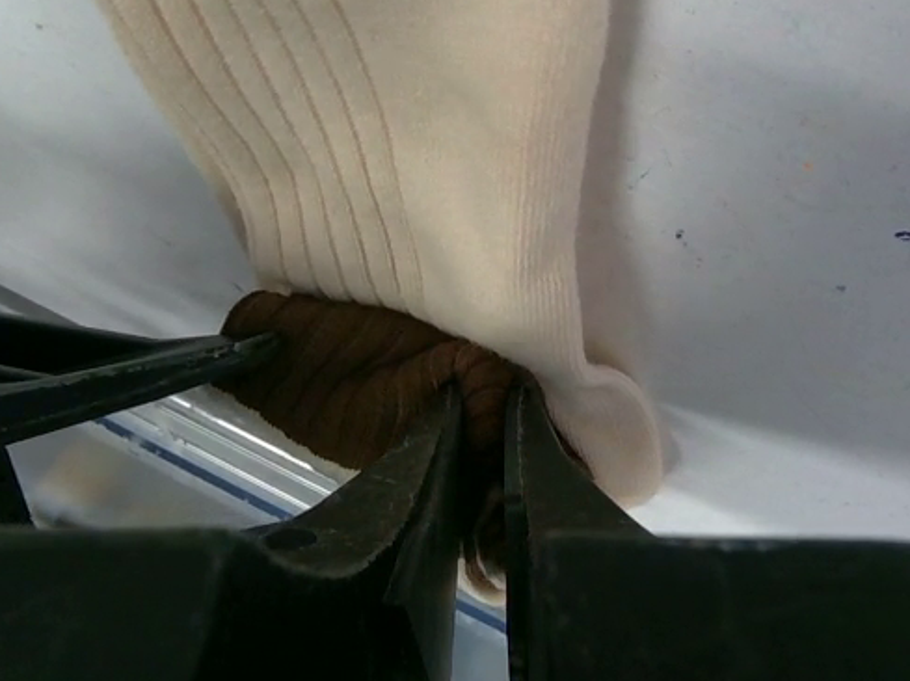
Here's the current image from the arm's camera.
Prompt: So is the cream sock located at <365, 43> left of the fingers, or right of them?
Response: Left

